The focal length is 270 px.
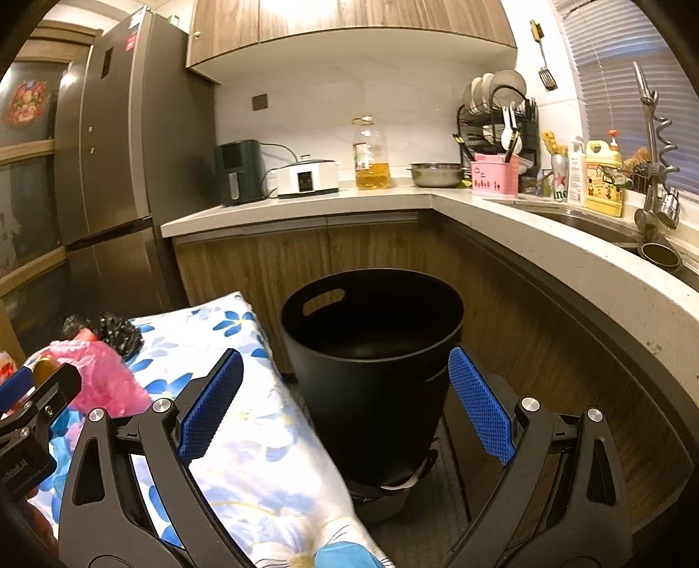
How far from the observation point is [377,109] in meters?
1.171

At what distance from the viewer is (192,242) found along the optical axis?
87.3 cm

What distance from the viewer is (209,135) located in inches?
44.77

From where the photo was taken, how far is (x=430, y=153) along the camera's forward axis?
4.095 feet

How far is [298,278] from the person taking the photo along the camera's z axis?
2.996 feet

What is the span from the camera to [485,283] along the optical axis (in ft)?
1.679

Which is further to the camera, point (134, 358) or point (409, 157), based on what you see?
point (409, 157)

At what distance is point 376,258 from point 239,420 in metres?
0.710

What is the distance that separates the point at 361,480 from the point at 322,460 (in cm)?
21.1

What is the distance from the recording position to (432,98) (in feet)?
3.705

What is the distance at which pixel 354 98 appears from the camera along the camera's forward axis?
1.153 metres

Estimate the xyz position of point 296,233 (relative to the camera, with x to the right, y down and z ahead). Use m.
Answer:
(-0.162, -0.146, 0.856)

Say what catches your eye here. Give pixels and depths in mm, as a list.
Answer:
- bin (371, 350): 463 mm

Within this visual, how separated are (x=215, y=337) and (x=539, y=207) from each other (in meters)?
0.905

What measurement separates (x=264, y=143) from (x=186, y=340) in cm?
118.2

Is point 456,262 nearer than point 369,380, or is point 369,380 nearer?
point 369,380

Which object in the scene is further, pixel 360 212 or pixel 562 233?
pixel 360 212

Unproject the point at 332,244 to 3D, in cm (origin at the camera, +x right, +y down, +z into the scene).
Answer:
(-4.5, -11.0, 86.9)
